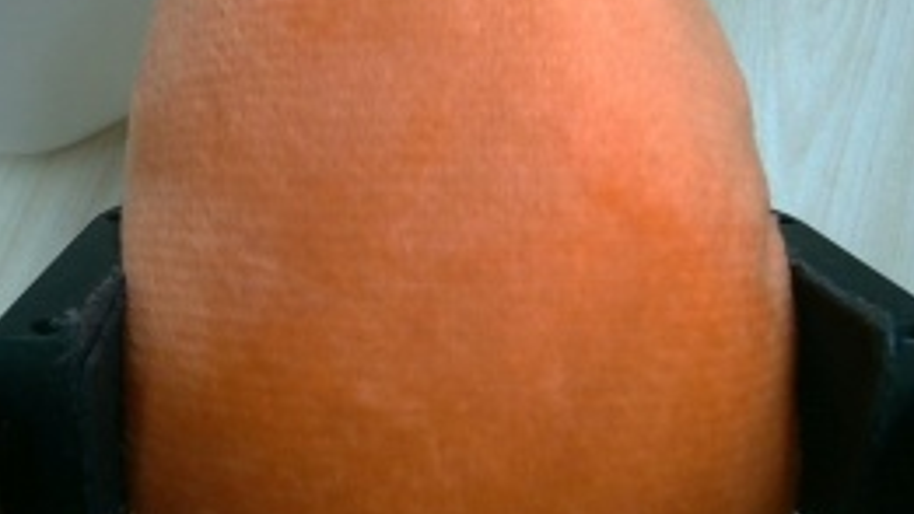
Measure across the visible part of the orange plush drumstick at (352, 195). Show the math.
Real span ~ 6.2 cm
Edge pixels: (127, 195), (765, 195)
Apparent span = 765 - 127 = 638 px
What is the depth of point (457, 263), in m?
0.065
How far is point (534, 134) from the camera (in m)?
0.066
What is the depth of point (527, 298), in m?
0.065
